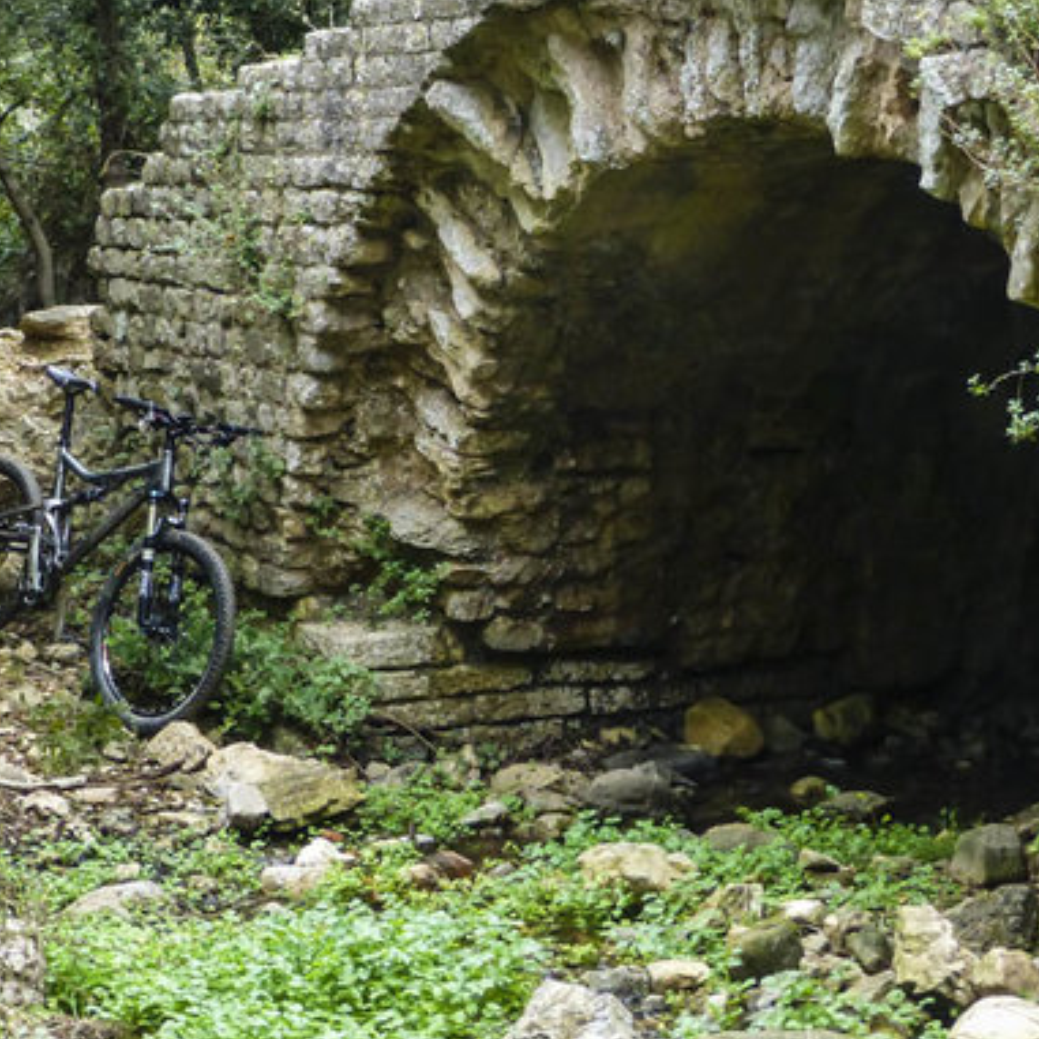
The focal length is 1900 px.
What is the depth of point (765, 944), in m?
5.15
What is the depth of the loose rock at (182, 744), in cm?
709.4
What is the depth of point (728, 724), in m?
8.13
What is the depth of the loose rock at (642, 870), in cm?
612.1
